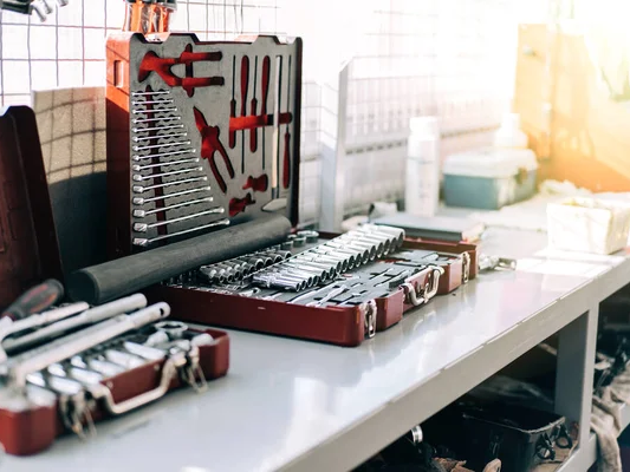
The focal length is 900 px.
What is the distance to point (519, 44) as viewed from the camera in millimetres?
3010

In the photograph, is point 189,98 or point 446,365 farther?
point 189,98

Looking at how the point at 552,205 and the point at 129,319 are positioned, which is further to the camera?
the point at 552,205

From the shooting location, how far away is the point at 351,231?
6.03 ft

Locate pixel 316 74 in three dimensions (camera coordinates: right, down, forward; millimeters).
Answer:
(3, -378, 2116)

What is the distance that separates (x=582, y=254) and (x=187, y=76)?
105 centimetres

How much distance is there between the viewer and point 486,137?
3.33 m

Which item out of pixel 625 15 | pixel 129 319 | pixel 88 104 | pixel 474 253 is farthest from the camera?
pixel 625 15

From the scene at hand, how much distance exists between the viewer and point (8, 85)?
142 centimetres

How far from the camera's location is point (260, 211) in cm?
182

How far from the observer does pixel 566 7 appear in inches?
120

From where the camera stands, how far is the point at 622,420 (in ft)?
7.10

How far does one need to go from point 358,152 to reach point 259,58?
0.80m

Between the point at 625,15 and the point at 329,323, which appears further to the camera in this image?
the point at 625,15

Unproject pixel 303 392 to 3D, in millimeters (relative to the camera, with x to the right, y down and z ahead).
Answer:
(-15, 199, 1146)

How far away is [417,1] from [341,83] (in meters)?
0.65

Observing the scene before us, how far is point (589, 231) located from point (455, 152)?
1.05 meters

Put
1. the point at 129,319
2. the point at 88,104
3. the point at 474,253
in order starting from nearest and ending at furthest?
1. the point at 129,319
2. the point at 88,104
3. the point at 474,253

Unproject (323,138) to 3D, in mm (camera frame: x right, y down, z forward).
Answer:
(21, -246, 2280)

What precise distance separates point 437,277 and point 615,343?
43.5 inches

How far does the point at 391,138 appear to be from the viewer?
2.68 meters

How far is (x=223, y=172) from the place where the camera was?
5.57ft

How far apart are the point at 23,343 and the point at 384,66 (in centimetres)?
175
